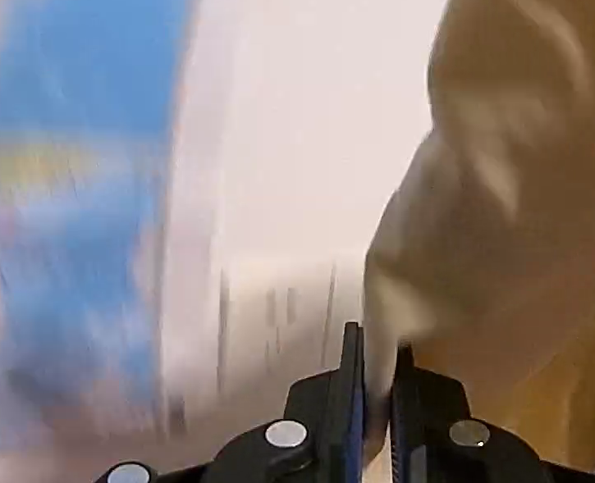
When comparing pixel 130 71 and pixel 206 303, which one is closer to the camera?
pixel 130 71

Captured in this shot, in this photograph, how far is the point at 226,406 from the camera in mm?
311

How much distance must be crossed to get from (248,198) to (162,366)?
11.0cm

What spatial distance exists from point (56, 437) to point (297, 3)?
283 millimetres

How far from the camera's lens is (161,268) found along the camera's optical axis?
0.268 metres

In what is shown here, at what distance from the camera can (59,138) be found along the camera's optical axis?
0.728 feet

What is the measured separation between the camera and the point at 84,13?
21.1 cm

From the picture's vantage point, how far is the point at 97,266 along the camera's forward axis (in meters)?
0.248

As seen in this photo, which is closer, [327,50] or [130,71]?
[130,71]

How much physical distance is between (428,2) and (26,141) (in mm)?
270

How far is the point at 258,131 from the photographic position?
27.8cm

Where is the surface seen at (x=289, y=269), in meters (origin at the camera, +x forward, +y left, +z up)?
(0.312, 0.005, -0.017)

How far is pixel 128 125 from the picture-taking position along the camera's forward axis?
0.238 metres

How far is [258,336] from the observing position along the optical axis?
0.312 m

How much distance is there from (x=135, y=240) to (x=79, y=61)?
9.5 cm

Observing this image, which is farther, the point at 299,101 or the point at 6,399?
the point at 299,101

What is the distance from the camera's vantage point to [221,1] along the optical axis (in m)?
0.245

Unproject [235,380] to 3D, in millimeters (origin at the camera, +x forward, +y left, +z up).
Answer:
(310, 41, -87)

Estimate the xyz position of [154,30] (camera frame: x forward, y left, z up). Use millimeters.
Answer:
(231, 74, 103)

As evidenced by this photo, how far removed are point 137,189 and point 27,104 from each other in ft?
0.235

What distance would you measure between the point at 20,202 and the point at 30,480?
16.1 centimetres
